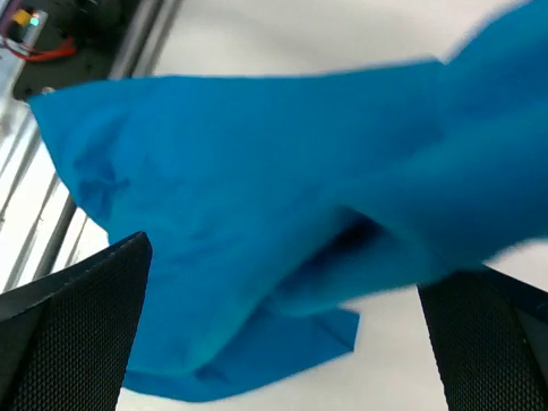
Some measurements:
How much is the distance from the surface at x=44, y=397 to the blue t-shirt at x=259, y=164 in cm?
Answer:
Estimated: 32.1 centimetres.
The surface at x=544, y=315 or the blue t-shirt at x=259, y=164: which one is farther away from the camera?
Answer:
That would be the blue t-shirt at x=259, y=164.
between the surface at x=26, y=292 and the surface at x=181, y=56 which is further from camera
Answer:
I think the surface at x=181, y=56.
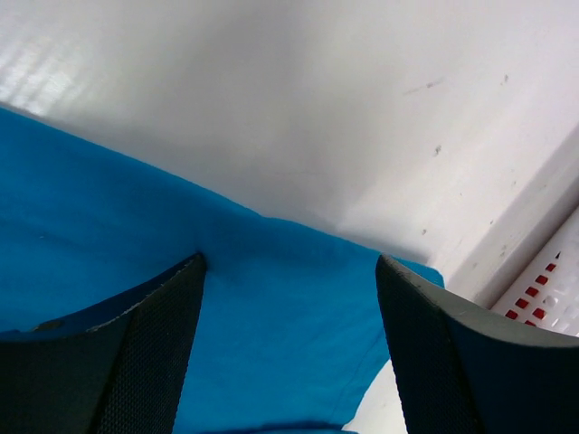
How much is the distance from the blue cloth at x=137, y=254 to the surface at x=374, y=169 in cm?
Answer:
Estimated: 11.2 centimetres.
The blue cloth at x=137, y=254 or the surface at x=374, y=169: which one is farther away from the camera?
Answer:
That would be the surface at x=374, y=169.
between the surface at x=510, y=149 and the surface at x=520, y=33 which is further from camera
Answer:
I think the surface at x=510, y=149.
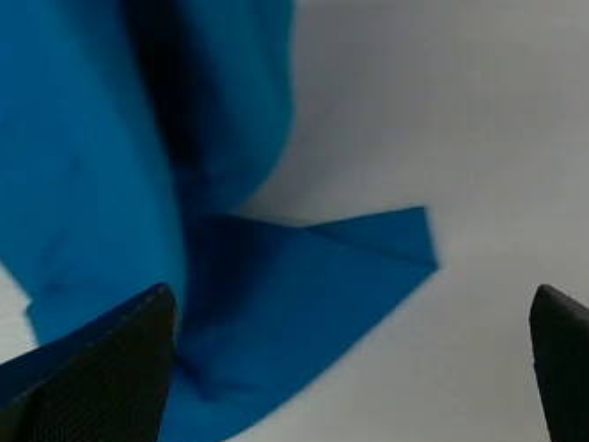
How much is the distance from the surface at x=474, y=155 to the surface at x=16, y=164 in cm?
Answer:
Estimated: 24.1 centimetres.
